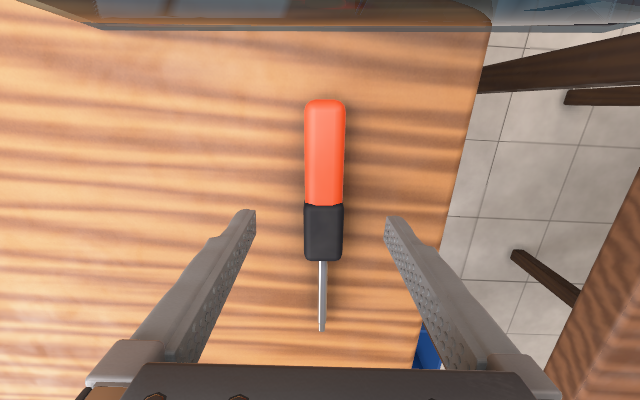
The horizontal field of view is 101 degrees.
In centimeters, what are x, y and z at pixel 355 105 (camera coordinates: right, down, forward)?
(2.6, -6.9, 19.3)

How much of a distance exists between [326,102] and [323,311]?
0.562 feet

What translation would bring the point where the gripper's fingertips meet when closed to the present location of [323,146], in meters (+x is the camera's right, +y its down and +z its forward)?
(0.002, -0.051, 0.009)

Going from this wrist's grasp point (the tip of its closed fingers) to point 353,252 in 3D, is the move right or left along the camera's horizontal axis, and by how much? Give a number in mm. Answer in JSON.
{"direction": "right", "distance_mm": 29}

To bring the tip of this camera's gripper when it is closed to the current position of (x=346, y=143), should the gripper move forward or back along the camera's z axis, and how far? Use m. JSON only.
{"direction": "forward", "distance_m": 0.035}

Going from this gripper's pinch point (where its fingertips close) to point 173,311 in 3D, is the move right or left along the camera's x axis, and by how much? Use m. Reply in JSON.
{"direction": "left", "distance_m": 0.046}

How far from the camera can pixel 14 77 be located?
0.184 metres

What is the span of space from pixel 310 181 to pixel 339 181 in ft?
0.067

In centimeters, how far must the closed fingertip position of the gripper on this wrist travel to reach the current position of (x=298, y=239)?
6.8

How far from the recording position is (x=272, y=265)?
23.8 centimetres

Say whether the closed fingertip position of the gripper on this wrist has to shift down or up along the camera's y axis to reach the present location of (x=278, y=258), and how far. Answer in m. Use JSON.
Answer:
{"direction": "down", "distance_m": 0.036}

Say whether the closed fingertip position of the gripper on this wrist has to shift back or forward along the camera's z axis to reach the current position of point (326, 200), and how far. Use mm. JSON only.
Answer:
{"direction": "forward", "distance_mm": 23}

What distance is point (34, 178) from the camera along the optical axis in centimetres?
20.8

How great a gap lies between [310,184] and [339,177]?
21 mm

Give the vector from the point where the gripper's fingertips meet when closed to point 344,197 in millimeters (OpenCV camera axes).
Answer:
(19, -18, 50)

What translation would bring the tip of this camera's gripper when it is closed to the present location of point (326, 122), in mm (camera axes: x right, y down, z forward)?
(4, -66, 4)

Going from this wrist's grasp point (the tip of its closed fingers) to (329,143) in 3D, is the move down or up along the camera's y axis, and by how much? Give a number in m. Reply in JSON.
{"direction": "up", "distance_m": 0.053}

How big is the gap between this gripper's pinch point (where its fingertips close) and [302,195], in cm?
5.4

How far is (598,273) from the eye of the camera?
0.292 metres

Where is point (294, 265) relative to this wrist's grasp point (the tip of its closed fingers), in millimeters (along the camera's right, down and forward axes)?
(-24, 43, 71)
